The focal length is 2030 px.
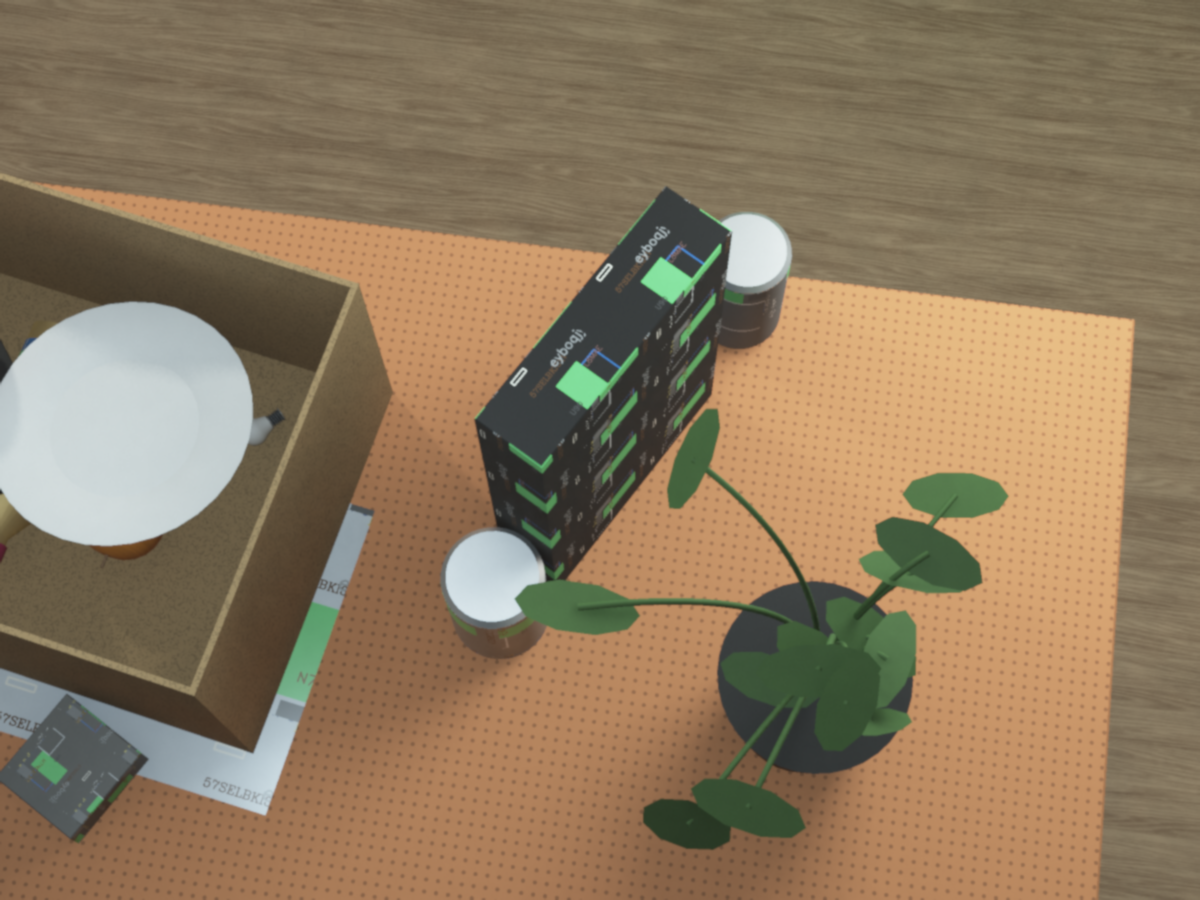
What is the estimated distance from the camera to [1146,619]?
2385mm

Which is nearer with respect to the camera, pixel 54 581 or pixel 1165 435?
pixel 54 581

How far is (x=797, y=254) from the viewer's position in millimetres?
2534

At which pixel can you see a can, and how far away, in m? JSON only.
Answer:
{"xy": [491, 591], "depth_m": 1.429}

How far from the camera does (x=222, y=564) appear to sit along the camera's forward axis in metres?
1.548

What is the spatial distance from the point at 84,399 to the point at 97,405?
0.011 meters

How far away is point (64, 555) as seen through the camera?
155.1cm

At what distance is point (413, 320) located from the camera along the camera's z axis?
63.47 inches

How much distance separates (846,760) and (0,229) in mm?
735

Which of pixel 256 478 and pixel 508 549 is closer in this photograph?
pixel 508 549

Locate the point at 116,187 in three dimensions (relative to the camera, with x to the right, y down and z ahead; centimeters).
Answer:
(-61.3, -33.3, 257.2)

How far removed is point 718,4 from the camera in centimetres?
264.5

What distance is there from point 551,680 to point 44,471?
39.9 centimetres

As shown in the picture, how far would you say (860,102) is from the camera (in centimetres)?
259.9

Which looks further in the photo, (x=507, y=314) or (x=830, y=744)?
(x=507, y=314)

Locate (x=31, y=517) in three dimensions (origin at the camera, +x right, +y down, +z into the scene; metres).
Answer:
(-0.389, 0.046, 1.389)

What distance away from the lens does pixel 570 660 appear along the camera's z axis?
1.526m

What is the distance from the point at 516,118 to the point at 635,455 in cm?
120.7
